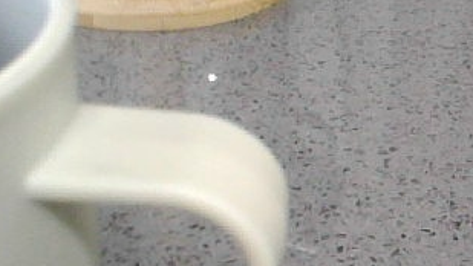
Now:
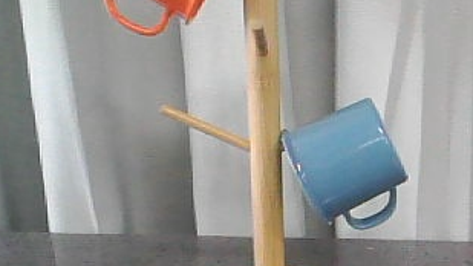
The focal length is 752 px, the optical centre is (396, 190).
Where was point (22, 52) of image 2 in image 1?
out of view
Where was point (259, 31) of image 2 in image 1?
out of view
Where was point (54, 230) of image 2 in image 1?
out of view
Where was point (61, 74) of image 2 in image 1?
out of view
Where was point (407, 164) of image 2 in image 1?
out of view
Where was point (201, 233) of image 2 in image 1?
out of view
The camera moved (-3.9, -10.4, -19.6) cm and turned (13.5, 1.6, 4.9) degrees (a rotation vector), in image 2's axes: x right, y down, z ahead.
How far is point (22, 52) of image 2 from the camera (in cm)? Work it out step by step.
Same point in image 1: out of view, so can't triangulate
Depth by eye ~ 67.2 cm
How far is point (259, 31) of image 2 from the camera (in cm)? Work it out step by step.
Same point in image 1: out of view, so can't triangulate
Depth by eye ~ 46.4 cm
